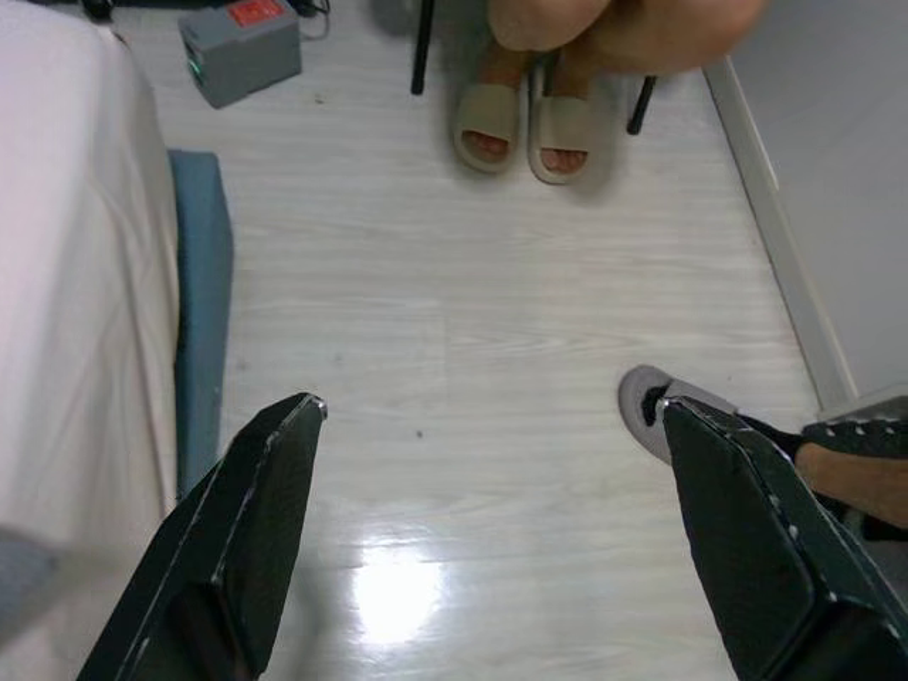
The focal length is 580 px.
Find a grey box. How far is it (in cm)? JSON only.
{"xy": [241, 46], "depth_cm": 86.8}
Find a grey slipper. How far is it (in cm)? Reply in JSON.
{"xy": [644, 386], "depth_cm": 85.3}
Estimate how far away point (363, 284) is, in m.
0.872
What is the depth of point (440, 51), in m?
1.082
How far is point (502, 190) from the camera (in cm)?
97.8
